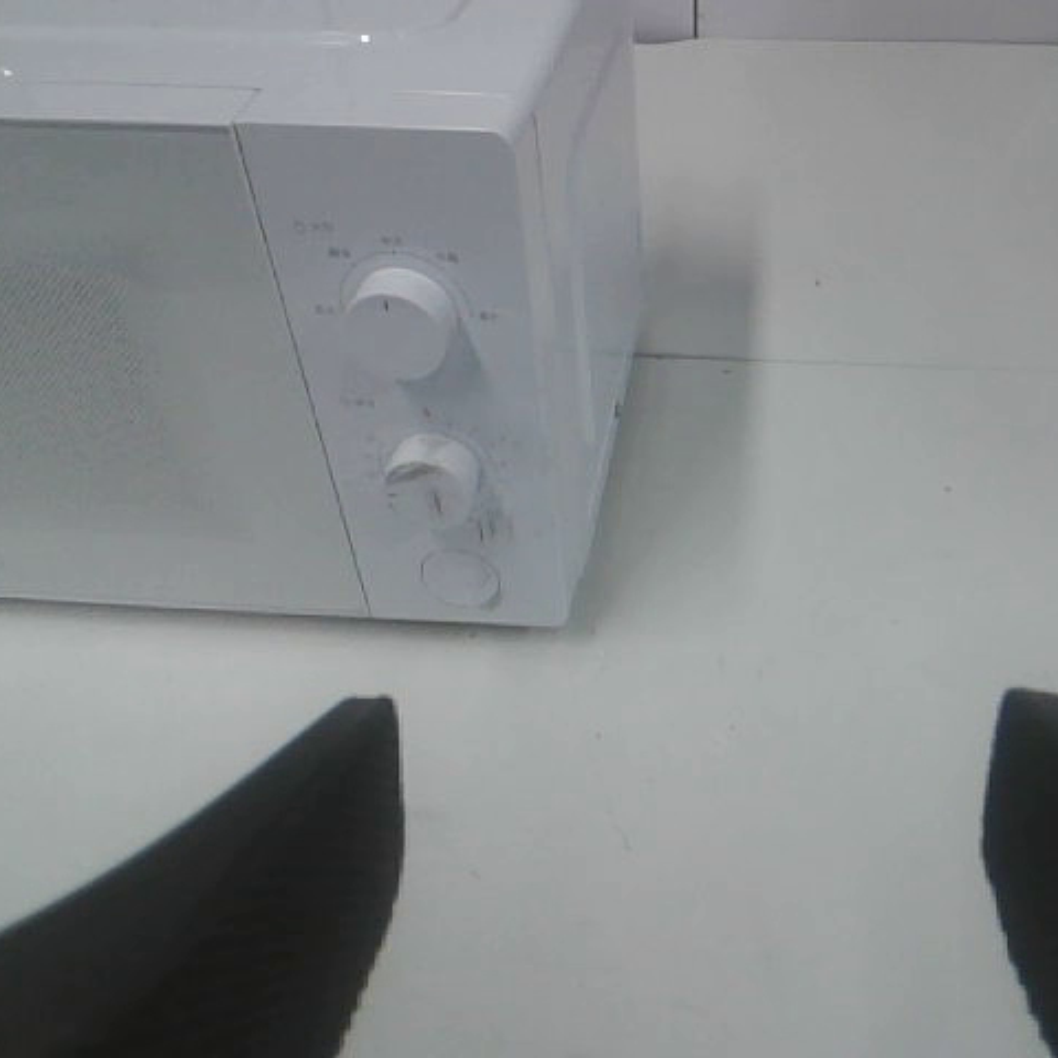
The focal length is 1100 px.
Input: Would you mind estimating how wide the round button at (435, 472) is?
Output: Something like 1.4in.
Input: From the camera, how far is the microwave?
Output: 15.2in from the camera.
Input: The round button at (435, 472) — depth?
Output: It's roughly 16.9in from the lens.
